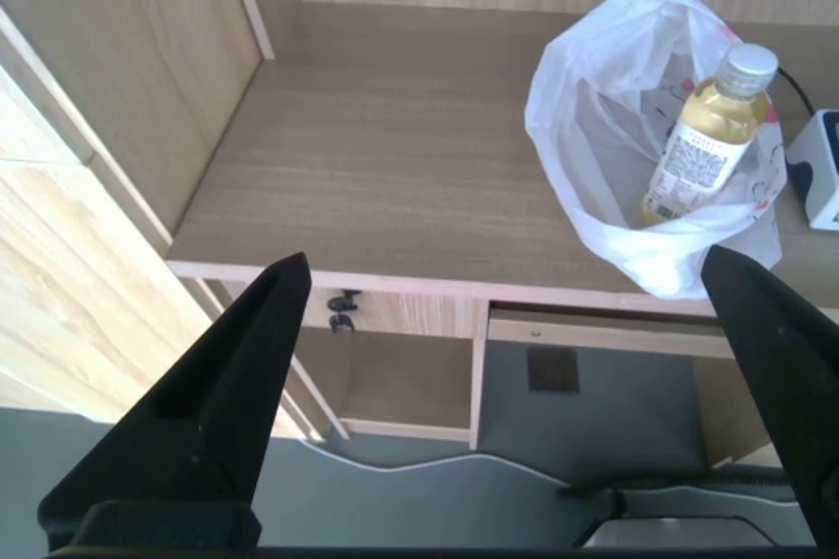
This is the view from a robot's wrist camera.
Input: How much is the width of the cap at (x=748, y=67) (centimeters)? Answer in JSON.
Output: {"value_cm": 3.8}
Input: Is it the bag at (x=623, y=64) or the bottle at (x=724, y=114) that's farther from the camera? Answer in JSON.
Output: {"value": "bag"}
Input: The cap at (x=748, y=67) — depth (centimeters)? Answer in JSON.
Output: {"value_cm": 37.8}
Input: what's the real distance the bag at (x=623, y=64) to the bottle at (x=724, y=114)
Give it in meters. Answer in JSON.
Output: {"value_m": 0.228}
